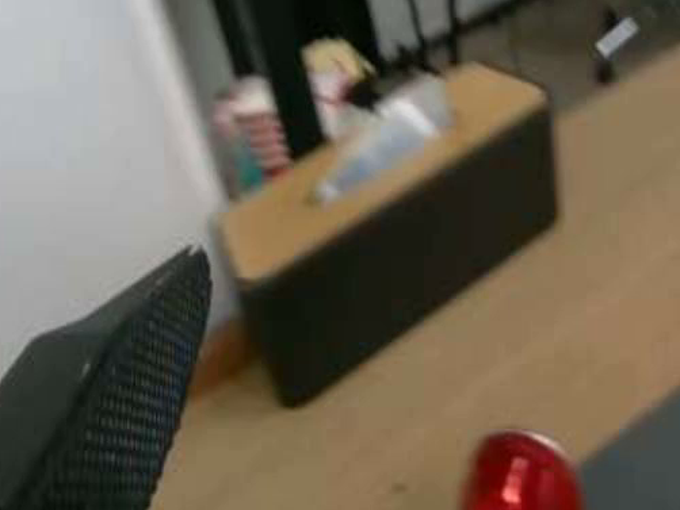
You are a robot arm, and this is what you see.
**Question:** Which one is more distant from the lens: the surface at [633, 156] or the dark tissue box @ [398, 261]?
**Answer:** the surface at [633, 156]

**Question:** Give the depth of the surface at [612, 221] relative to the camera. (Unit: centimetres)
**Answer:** Roughly 48 centimetres.

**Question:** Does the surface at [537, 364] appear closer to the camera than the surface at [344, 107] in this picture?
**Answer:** Yep.

